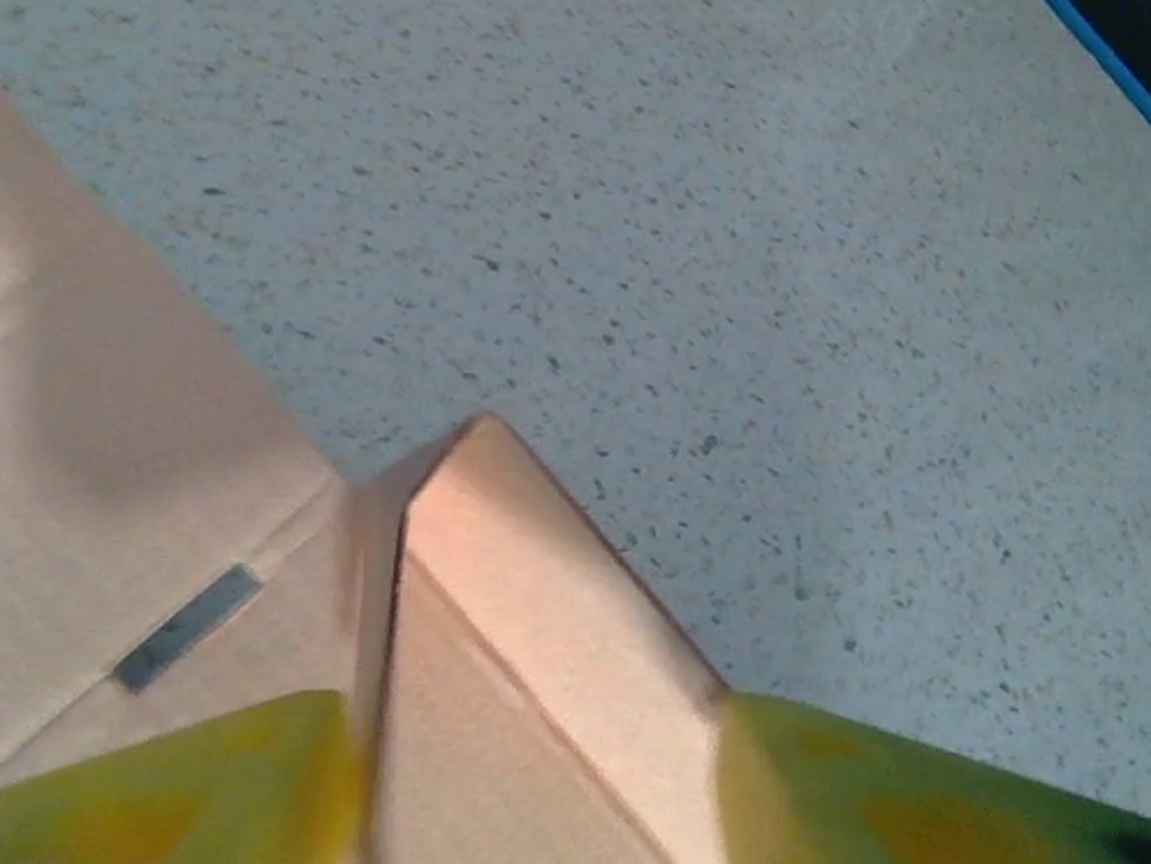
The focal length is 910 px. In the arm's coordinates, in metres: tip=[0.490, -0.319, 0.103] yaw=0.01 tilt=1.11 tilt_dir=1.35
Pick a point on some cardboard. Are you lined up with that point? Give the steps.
Cardboard: pixel (28, 445)
Going straight down, the gripper lands at: (333, 846)
Offset right in the picture ~ -0.061 m
Offset up in the picture ~ 0.044 m
Picture right, in the arm's axes = (cos(yaw), sin(yaw)) = (cos(0.01), sin(0.01)) = (1.000, 0.010)
Picture up, in the arm's axes = (-sin(yaw), cos(yaw)) = (-0.010, 1.000)
Move = offset right * picture right + offset up * picture up = -0.061 * (1.000, 0.010) + 0.044 * (-0.010, 1.000) = (-0.061, 0.043) m
Goal = tip + move = (0.490, -0.319) + (-0.061, 0.043) = (0.429, -0.276) m
Length of the move = sqrt((-0.061)**2 + 0.043**2) = 0.075 m
Lined up (within 0.02 m)? 0.075 >= 0.02, so no
